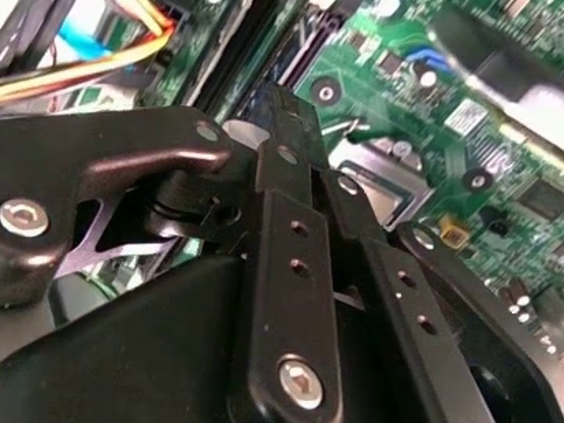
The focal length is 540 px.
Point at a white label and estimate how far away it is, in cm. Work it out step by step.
Position in the image: (470, 112)
Opposite edges: (453, 131), (479, 104)
Apparent span = sqrt((479 - 453)^2 + (131 - 104)^2) = 37 px
Real span: about 1.4 cm
Distance = focal length * real span / apparent span = 540 * 1.4 / 37 = 20.4 cm
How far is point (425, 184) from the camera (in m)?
0.219
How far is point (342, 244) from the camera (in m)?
0.110
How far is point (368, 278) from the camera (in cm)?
9.6
